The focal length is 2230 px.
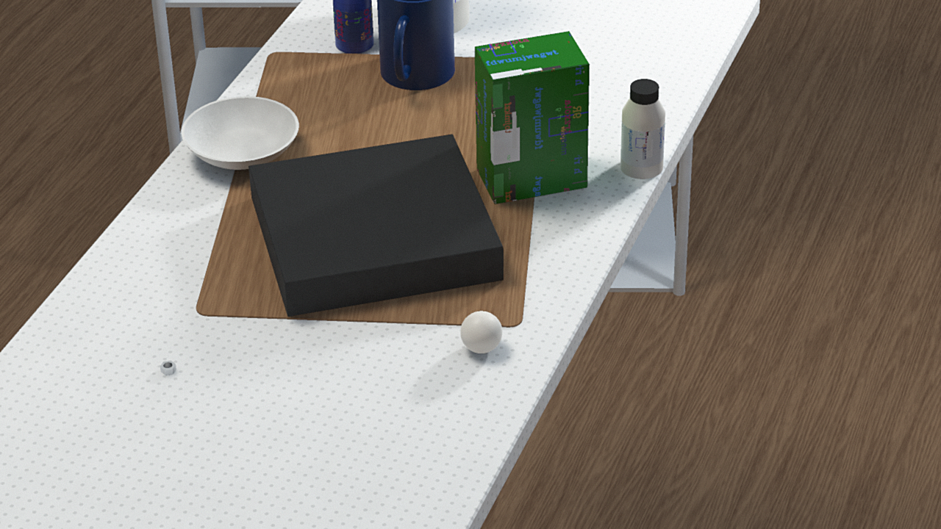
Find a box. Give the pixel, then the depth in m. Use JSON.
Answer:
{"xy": [531, 116], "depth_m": 2.241}

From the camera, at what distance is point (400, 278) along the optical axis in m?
2.158

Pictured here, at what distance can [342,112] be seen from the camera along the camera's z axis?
2437 mm

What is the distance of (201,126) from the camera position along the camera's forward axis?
2387 millimetres

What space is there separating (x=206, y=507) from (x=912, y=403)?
5.791 feet

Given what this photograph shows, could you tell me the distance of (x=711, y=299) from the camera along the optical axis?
3670 millimetres

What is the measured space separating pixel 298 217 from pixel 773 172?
188.9 cm

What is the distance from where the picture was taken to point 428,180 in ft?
7.409

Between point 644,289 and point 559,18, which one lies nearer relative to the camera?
point 559,18

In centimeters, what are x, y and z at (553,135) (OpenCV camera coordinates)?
(8.5, -13.1, 226.3)

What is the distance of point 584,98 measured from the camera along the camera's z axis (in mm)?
2246

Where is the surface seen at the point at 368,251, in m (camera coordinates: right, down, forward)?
(-0.099, -0.013, 2.164)

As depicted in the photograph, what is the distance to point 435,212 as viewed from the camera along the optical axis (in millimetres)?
2214

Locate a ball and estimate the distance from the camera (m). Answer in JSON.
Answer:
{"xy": [481, 332], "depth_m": 2.081}

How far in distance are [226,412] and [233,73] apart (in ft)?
5.723

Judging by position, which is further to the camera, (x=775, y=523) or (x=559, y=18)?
(x=775, y=523)

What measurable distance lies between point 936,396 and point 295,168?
1525mm

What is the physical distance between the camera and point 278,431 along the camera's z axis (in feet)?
6.639

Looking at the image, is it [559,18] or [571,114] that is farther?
[559,18]
